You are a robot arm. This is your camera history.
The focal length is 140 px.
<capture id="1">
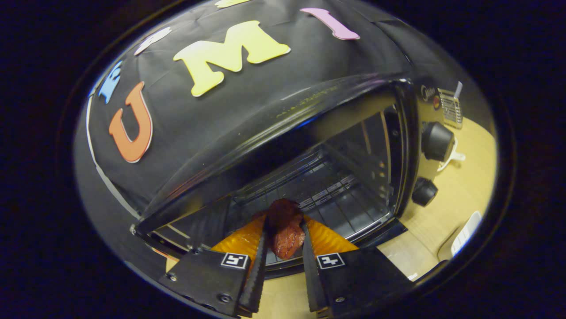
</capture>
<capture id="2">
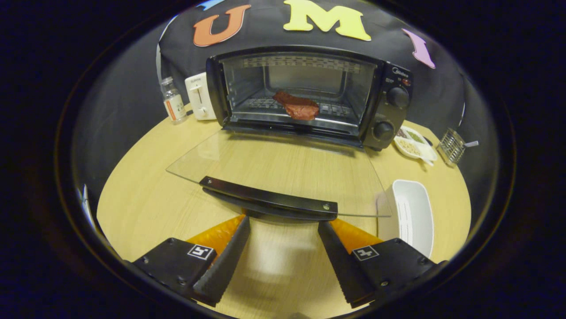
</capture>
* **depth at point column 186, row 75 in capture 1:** 28.7cm
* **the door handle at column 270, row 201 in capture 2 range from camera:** 12.2cm
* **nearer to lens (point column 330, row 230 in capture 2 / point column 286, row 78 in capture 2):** point column 330, row 230 in capture 2
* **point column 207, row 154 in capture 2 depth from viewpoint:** 24.5cm
